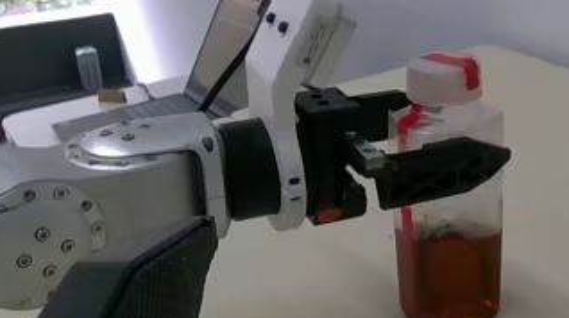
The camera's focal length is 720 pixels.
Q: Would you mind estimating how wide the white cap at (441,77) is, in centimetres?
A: 3.4 cm
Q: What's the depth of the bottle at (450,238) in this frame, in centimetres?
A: 37.1 cm
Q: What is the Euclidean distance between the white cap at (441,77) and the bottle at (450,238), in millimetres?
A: 90 mm
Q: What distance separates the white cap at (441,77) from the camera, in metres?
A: 0.328 m
